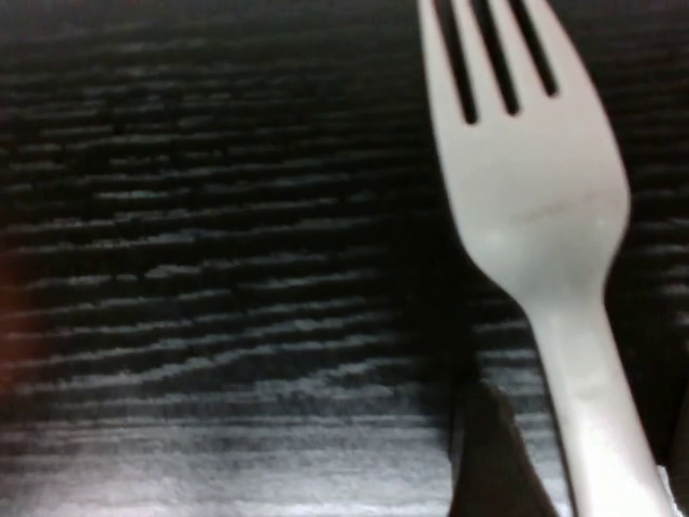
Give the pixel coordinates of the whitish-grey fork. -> x=537, y=205
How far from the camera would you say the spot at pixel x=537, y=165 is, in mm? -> 118 millimetres
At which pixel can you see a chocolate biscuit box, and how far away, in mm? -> not in view
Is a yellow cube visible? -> no
